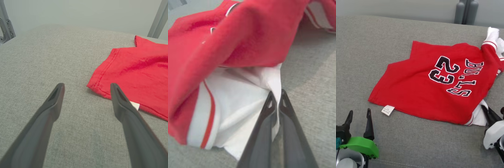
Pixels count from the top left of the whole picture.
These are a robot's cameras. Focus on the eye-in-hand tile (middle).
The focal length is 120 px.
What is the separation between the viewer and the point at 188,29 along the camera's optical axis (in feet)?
0.77

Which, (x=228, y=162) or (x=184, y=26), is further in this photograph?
(x=184, y=26)

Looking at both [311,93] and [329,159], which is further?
[311,93]

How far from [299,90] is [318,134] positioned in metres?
0.04

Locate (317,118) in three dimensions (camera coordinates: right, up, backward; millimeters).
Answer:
(55, -29, -89)

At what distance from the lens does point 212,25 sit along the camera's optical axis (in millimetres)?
219

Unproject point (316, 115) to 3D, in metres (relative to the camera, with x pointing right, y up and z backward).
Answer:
(0.054, -0.027, -0.090)

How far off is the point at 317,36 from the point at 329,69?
0.06m

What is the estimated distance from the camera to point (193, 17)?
9.09 inches

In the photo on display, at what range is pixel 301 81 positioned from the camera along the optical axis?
111mm

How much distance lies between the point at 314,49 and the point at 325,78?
46 millimetres

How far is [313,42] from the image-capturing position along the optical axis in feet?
0.46

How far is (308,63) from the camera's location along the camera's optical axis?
0.12 meters

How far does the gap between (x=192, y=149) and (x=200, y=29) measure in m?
0.20

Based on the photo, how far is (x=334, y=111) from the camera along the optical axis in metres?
0.09

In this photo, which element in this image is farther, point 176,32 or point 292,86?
point 176,32

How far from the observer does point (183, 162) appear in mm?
109
